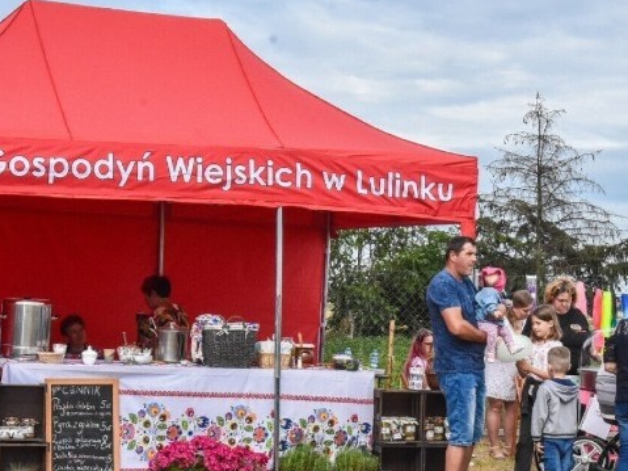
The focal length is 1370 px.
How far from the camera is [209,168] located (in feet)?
31.7

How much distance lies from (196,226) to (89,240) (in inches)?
39.5

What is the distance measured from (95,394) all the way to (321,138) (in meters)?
2.52

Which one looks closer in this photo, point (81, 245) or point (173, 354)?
point (173, 354)

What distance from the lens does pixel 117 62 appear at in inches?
429

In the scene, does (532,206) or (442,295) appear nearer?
(442,295)

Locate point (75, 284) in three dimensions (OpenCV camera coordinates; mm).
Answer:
(-2137, 436, 12348)

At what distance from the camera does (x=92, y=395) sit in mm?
9616

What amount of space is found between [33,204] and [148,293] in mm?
1473

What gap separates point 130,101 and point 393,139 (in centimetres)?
205

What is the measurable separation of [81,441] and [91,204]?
329 centimetres

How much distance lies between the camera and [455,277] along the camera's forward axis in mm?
8955

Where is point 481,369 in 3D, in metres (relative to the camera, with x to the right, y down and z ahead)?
(1.11, 0.89, 9.05)

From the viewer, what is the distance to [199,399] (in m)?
9.76

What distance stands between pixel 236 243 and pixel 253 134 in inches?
116

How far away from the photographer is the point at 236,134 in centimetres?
1007

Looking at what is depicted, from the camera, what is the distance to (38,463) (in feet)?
31.5

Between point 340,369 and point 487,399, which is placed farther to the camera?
point 487,399

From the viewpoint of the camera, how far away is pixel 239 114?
10538mm

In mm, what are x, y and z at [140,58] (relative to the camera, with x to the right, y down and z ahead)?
(-1379, -1411, 11042)

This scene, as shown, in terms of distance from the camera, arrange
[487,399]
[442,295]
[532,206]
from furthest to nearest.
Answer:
[532,206] → [487,399] → [442,295]

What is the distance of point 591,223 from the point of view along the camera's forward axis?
116 ft

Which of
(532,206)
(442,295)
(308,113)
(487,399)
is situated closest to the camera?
(442,295)
